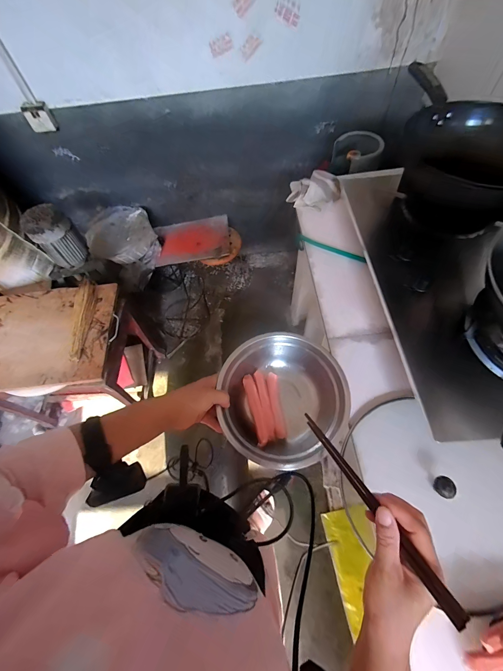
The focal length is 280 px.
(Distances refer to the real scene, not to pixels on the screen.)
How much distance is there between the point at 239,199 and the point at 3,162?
104.3 cm

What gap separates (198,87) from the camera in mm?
1080

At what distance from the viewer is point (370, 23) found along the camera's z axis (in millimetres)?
1003

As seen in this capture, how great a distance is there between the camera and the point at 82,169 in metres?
1.317

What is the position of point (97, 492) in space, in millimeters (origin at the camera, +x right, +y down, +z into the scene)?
(-197, 202, 358)

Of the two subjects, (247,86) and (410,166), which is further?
(247,86)

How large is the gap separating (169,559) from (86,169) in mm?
1610

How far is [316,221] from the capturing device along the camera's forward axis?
0.913 meters

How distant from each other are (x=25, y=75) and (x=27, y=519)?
1515 mm

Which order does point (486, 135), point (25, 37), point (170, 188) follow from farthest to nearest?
point (170, 188) > point (25, 37) > point (486, 135)

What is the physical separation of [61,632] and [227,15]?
4.909ft

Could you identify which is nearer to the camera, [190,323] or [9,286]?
[9,286]

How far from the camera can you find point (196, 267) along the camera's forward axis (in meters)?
1.788

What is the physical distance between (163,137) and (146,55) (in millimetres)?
261

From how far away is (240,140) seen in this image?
1295 millimetres

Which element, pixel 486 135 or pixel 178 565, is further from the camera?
pixel 486 135

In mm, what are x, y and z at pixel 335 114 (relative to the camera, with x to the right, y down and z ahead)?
(369, -973, 1229)

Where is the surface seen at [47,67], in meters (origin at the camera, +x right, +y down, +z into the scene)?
(-0.743, -0.977, 1.018)

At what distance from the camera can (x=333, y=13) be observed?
97.6 centimetres

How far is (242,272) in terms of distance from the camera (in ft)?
5.875

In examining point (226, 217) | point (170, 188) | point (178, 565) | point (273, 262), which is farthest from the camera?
point (273, 262)

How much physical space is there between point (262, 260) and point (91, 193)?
101.9 cm

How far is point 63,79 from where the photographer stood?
103.7cm
